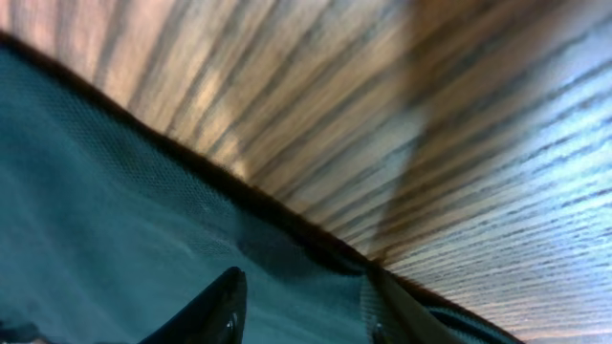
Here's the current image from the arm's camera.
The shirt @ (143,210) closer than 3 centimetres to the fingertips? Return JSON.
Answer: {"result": false}
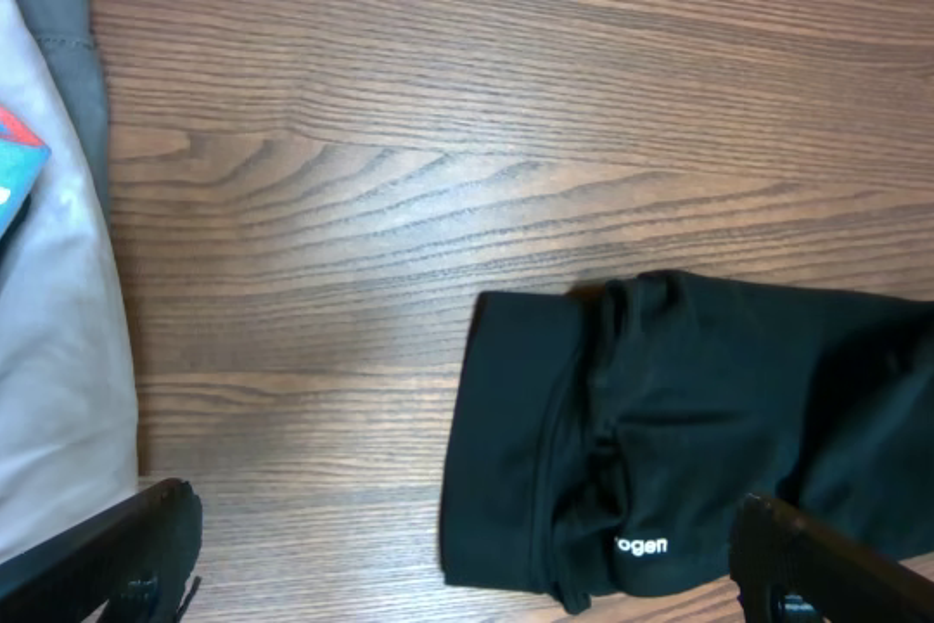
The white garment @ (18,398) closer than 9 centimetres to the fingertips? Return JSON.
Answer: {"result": false}
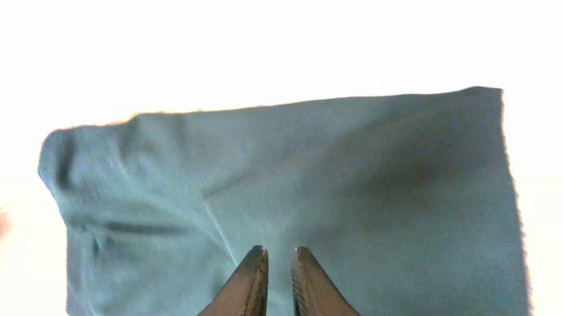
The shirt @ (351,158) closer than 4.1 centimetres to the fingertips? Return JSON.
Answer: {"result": false}
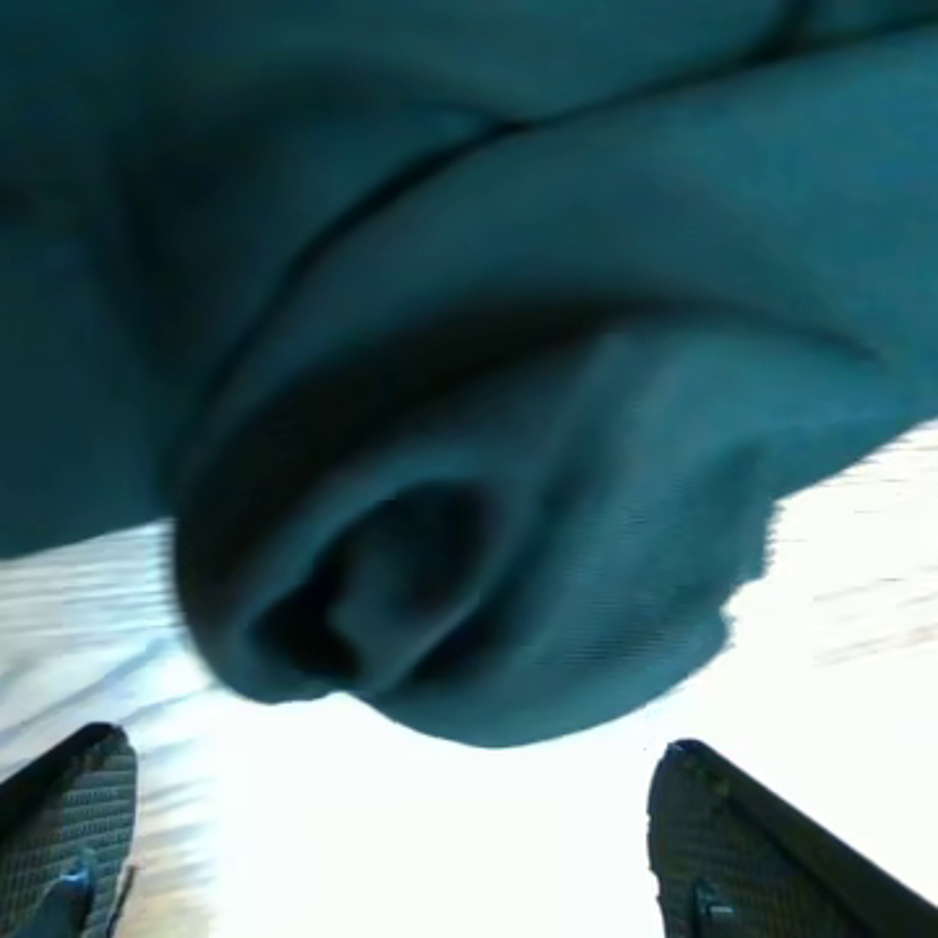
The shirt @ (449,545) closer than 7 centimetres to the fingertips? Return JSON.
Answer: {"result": false}
